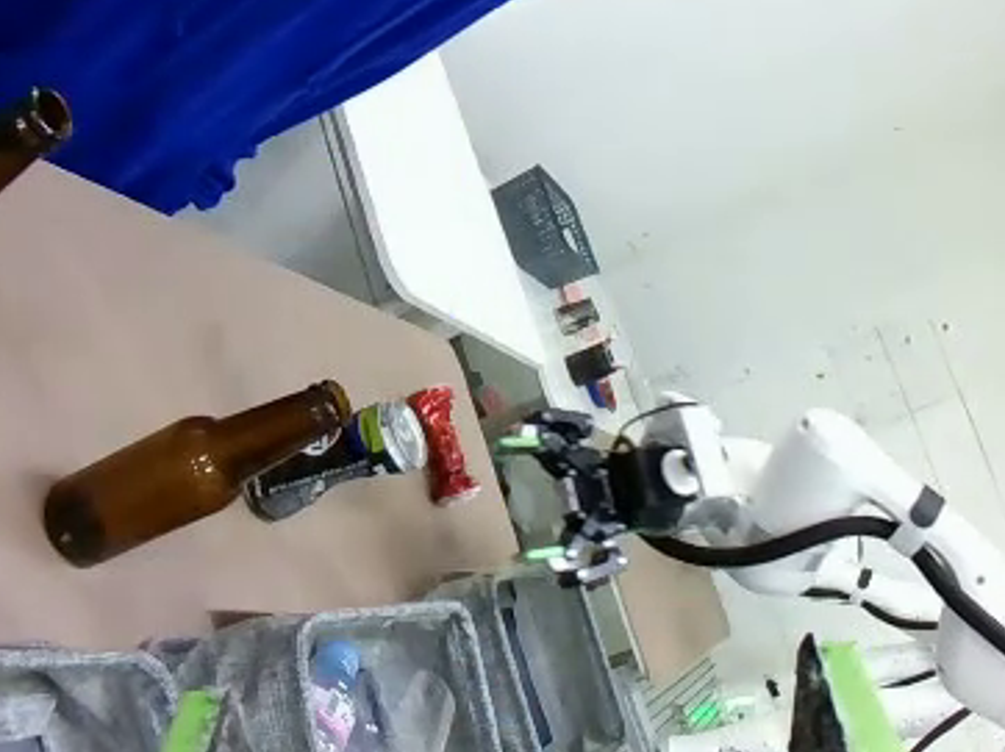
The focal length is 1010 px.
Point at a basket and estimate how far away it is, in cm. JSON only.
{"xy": [539, 220], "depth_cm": 217.0}
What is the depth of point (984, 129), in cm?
330.9
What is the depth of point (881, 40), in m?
2.743
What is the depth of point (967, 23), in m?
2.753
